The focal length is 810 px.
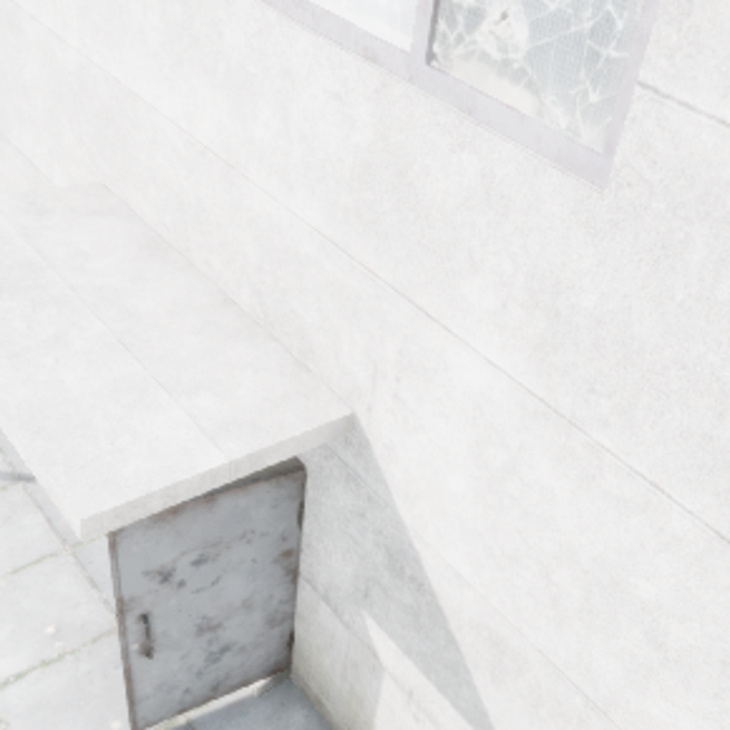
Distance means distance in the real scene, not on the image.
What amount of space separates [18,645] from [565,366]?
541 cm

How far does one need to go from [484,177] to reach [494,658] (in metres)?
2.55

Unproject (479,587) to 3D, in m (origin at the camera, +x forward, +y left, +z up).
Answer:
(4.18, -0.62, -1.18)

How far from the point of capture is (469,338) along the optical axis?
3.67 meters

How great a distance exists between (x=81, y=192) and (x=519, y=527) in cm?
433

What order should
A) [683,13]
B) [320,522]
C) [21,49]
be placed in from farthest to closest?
1. [21,49]
2. [320,522]
3. [683,13]

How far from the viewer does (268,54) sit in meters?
4.31

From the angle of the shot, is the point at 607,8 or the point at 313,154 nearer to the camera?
the point at 313,154

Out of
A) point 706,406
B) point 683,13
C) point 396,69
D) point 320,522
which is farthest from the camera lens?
point 320,522

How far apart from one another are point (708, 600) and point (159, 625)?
3809mm

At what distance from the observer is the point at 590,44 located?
12.7 meters

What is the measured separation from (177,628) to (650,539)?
12.0ft

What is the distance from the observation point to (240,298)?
5.37m

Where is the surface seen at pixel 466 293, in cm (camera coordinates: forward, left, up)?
(359, -48, 32)

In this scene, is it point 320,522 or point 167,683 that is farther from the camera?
point 167,683

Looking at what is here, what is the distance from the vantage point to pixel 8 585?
7.27 meters

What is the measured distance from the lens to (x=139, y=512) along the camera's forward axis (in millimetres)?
4056

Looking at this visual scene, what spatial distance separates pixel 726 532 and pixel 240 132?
3401 millimetres

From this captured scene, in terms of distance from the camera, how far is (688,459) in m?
2.84

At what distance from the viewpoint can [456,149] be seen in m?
3.39

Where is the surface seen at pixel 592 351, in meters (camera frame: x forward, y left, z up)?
(3.08, -0.91, 0.05)

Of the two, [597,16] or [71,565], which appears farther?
[597,16]

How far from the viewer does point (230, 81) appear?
185 inches
